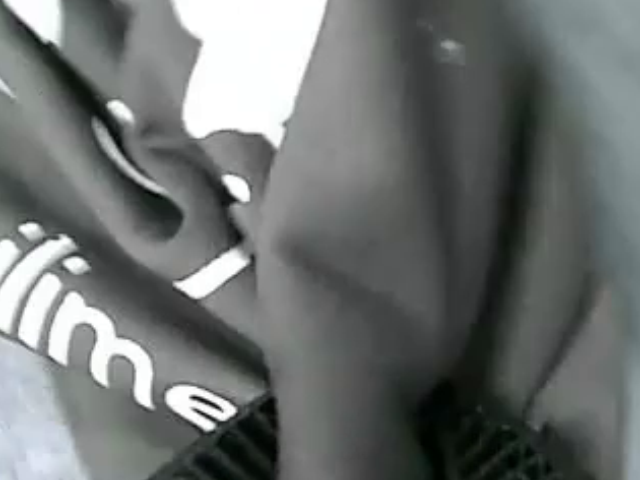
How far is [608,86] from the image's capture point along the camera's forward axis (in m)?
0.22

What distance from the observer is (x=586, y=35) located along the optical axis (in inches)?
8.39

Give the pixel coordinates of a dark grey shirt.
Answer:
(372, 175)

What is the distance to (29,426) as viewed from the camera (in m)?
0.27

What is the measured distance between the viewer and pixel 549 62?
21.6 centimetres

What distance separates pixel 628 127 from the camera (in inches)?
8.61

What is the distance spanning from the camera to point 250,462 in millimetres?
114
